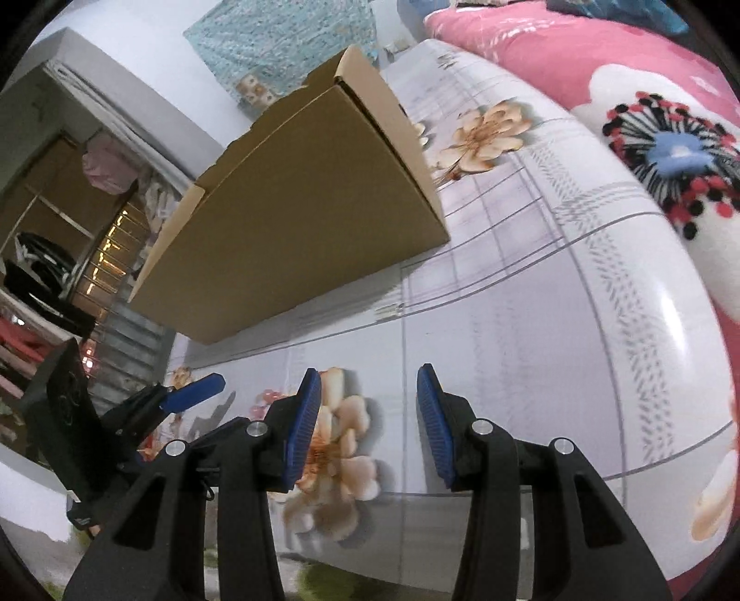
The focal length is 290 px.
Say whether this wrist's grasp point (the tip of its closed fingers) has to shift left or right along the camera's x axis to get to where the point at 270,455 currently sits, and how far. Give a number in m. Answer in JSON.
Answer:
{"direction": "left", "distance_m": 0.027}

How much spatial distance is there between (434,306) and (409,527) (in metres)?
0.12

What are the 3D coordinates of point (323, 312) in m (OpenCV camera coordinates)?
(-0.032, 0.005, 0.204)

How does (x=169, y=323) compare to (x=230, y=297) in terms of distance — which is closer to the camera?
(x=230, y=297)

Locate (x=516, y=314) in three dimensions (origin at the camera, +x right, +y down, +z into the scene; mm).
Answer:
(67, 4, 115)

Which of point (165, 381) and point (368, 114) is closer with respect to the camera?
point (368, 114)

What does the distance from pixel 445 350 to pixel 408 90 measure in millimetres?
381

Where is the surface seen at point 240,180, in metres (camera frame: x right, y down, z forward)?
(-0.061, -0.060, 0.119)

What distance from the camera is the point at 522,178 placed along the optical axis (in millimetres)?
134

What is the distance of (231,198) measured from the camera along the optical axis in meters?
0.13

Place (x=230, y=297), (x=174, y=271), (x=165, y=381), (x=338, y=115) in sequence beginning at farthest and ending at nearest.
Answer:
(x=165, y=381) > (x=230, y=297) > (x=174, y=271) > (x=338, y=115)

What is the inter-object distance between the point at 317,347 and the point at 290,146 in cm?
13.0

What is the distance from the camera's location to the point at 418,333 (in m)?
0.15

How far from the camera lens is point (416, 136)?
0.23m

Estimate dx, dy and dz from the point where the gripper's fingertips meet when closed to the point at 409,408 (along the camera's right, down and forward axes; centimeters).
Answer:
(2.0, 1.5, 0.4)

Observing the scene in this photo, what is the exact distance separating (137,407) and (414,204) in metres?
0.25

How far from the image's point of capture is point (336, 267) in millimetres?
184

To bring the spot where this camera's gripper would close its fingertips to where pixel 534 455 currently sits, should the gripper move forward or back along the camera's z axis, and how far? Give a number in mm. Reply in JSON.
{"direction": "back", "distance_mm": 63}

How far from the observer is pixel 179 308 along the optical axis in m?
0.22

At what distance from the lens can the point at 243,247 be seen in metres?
0.16

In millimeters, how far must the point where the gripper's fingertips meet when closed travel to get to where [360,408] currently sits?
30

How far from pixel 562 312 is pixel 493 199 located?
84mm

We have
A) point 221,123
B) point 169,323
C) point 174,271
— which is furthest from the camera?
point 221,123

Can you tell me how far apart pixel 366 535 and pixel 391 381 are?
8.6 centimetres

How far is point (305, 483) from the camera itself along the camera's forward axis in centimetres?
14.5

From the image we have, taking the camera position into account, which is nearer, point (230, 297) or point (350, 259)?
point (350, 259)

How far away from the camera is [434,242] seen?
16.5 cm
